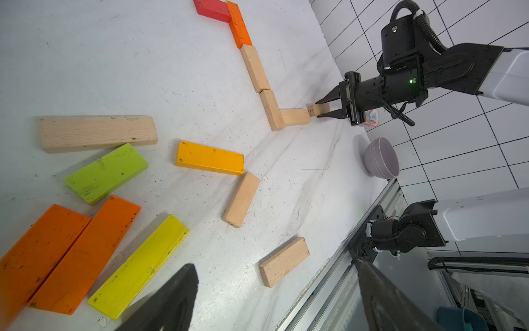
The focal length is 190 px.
how far ahead of the gripper tips is the horizontal block near column 294, row 117 along its axis
(Unit: mm)
330 mm

Does the horizontal block near column 294, row 117 lie on the left-hand or right-hand side of the gripper?
right

